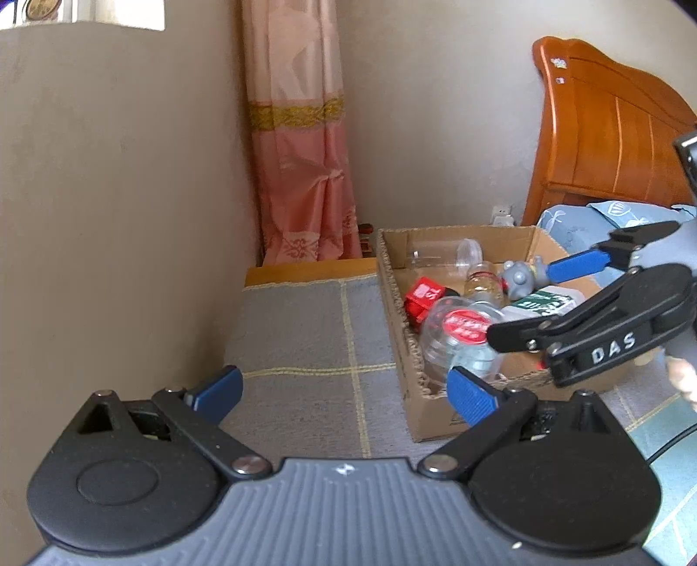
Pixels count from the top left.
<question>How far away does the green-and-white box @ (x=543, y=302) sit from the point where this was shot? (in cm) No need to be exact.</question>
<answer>28</answer>
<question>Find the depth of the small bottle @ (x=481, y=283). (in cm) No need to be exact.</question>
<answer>32</answer>
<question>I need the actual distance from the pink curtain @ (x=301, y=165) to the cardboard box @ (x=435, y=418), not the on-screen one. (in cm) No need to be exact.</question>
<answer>61</answer>
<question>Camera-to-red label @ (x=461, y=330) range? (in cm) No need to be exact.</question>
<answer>24</answer>
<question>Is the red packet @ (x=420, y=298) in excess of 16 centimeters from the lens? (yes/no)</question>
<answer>Yes</answer>
